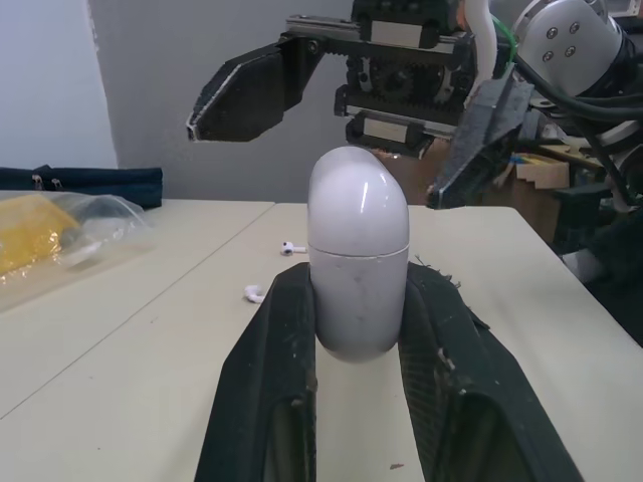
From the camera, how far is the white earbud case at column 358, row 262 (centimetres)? The white earbud case at column 358, row 262 appears at a camera distance of 7.5 cm.
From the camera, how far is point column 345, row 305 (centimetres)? Point column 345, row 305 appears at a camera distance of 7.8 cm.
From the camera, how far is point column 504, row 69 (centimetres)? Point column 504, row 69 appears at a camera distance of 17.4 cm.
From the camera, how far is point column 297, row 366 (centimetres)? Point column 297, row 366 appears at a camera distance of 6.2 cm.
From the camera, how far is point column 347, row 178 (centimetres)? Point column 347, row 178 appears at a camera distance of 7.9 cm.
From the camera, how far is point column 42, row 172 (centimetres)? Point column 42, row 172 appears at a camera distance of 56.7 cm.
